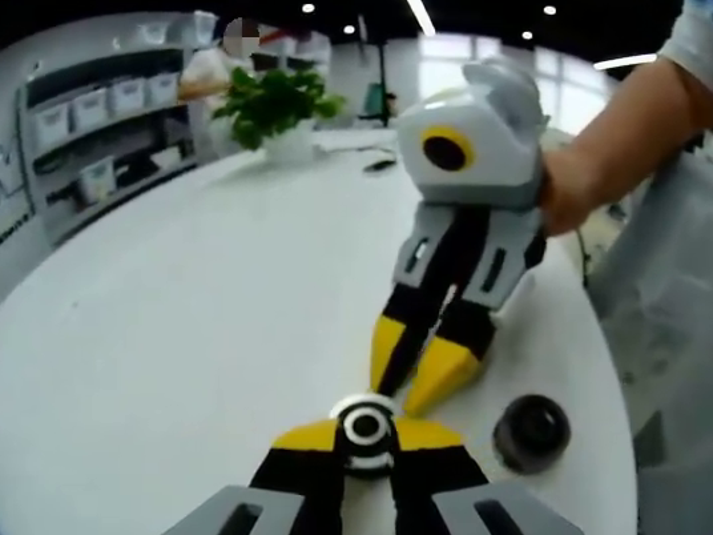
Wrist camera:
distance between point (333, 292) and the wheel near (365, 426) (cm)	13.2
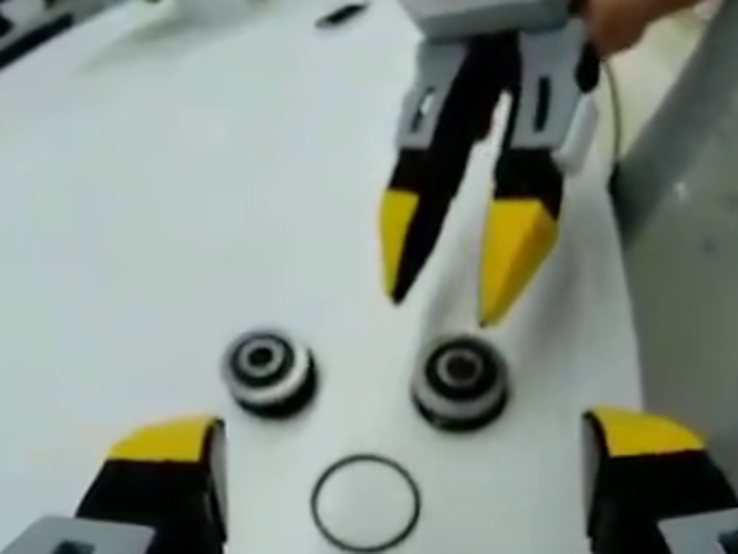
distance between point (572, 20) and point (422, 374) (cm)	16.4
